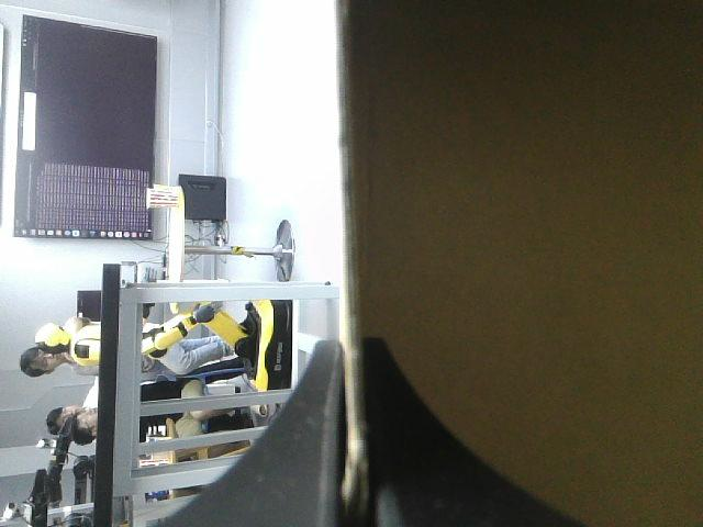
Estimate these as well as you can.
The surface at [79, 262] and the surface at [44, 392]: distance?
approximately 132.6cm
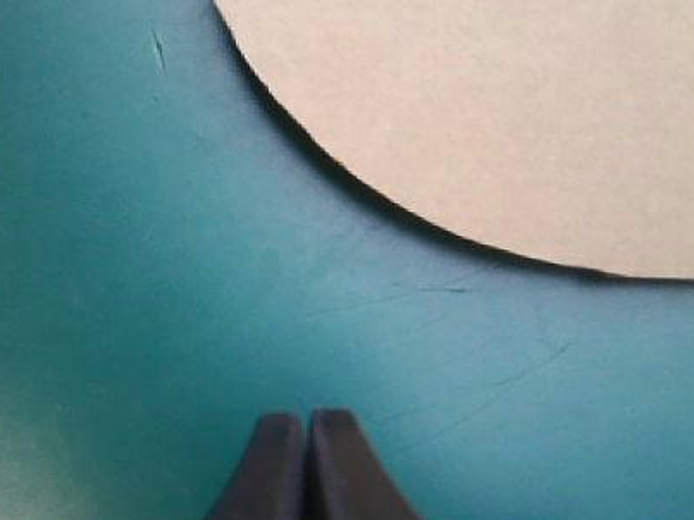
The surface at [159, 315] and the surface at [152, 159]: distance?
approximately 3.6cm
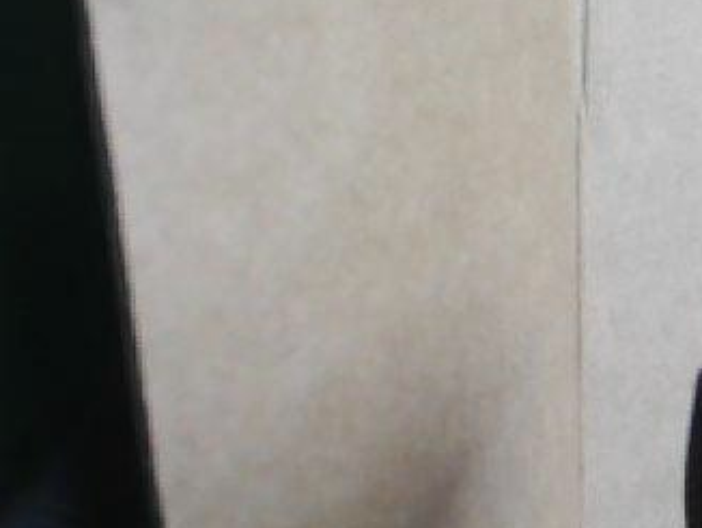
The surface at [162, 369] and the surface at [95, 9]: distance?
approximately 3.2cm
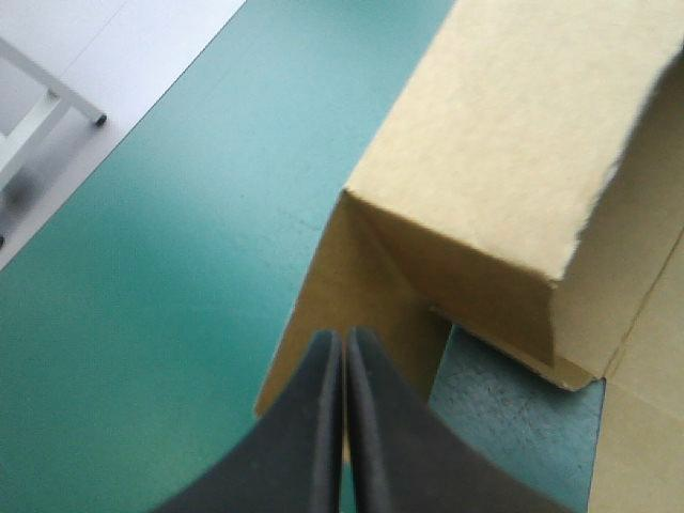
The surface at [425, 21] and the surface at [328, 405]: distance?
approximately 45.4cm
